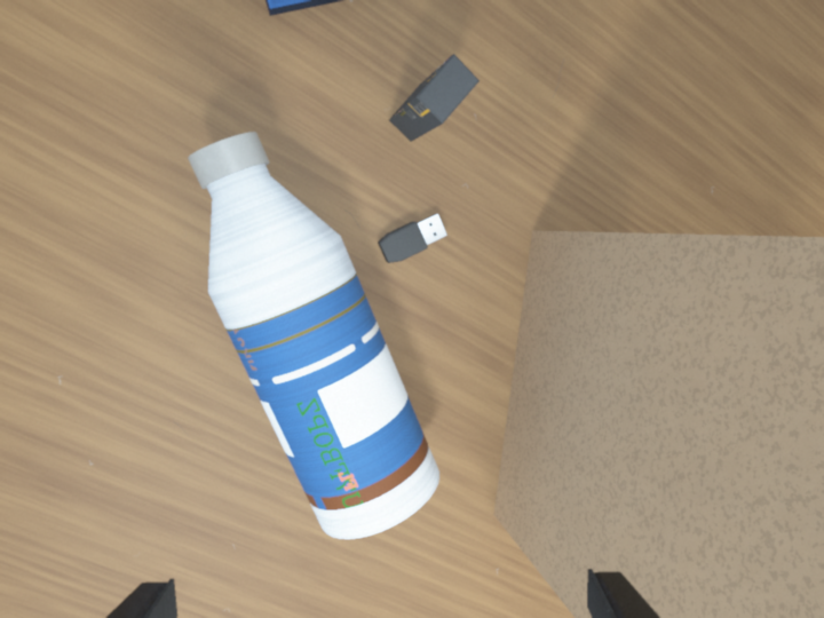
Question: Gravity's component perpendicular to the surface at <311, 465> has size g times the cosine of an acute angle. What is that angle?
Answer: 43°

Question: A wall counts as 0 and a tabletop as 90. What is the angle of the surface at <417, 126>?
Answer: 0°

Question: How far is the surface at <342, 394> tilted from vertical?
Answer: 84°

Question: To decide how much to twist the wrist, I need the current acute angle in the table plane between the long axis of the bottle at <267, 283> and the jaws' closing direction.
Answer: 70°

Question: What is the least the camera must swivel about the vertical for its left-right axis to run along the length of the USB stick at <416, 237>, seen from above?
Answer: 25°

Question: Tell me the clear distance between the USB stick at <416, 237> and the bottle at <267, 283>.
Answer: 2.4 cm

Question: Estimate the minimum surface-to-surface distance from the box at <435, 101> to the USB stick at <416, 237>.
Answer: 3.7 cm

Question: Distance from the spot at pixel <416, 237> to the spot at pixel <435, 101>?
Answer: 7.3 cm

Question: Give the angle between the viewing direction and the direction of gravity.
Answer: 16°

